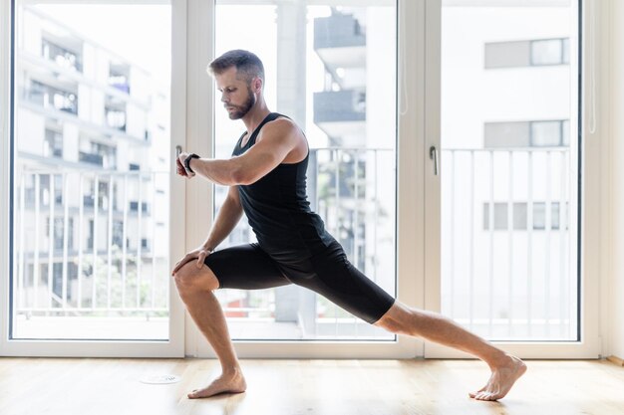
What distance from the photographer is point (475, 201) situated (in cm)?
432

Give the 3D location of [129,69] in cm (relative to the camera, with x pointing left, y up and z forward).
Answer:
(119, 90, 411)

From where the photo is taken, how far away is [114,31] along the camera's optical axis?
391cm

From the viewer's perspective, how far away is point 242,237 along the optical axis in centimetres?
378

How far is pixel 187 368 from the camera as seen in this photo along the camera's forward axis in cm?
267

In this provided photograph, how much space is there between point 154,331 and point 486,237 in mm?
2296

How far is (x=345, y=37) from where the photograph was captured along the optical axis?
3.35m

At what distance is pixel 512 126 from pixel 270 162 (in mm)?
2553

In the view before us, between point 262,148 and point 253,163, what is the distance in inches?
2.6

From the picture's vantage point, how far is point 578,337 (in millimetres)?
2982

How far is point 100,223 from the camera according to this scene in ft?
14.0

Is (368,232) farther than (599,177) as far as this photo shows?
Yes

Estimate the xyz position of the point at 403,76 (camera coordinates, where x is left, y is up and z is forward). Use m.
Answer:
(-0.42, 0.60, 2.89)

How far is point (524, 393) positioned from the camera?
2.29 meters

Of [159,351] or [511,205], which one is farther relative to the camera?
[511,205]

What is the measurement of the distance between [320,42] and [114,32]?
4.75ft

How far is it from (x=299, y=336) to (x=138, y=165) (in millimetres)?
1655

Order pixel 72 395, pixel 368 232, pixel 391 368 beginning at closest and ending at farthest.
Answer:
pixel 72 395 < pixel 391 368 < pixel 368 232

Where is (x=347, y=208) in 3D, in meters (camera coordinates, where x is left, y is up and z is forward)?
(-0.22, -0.01, 3.93)

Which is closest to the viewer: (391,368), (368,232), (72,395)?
(72,395)

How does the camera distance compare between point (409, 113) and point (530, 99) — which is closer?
point (409, 113)

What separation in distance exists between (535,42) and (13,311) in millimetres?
3471

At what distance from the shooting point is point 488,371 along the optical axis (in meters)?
2.69
